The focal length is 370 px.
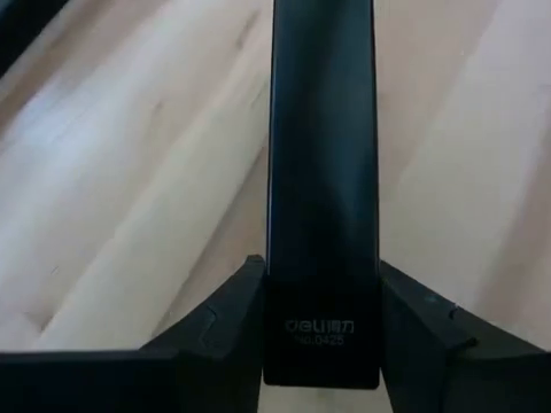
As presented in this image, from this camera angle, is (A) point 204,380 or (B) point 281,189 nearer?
(A) point 204,380

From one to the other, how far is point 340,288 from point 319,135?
0.131 ft

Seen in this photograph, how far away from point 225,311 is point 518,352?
0.165 ft

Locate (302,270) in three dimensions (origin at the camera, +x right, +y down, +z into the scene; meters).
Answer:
(0.007, 0.016, 0.092)

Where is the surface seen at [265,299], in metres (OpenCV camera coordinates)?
(-0.002, 0.023, 0.090)

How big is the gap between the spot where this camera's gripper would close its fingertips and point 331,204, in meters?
0.024

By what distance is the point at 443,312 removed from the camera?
0.232 feet

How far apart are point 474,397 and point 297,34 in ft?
0.314

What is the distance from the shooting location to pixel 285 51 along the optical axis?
0.105 metres

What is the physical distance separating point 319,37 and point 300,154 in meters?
0.035

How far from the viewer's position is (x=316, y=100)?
0.331 feet

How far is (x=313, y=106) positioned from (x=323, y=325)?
57mm

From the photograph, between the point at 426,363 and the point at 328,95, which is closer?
the point at 426,363

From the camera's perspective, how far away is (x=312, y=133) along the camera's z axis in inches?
3.91

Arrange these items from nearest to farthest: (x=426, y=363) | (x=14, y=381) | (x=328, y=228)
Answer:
(x=14, y=381) → (x=426, y=363) → (x=328, y=228)

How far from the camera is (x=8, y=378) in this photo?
3.6 centimetres

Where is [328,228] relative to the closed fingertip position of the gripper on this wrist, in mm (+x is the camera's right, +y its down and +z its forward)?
(1, -14, -15)

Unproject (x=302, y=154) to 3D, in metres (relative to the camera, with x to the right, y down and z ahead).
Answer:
(0.007, -0.014, 0.099)

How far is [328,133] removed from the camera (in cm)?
9.9

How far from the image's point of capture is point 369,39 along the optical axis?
10.4 cm

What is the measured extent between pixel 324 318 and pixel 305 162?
0.131 ft

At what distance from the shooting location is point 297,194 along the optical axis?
97mm

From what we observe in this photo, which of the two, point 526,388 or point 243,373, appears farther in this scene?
point 243,373

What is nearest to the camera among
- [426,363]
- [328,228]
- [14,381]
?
[14,381]

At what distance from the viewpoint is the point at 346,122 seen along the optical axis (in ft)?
0.326
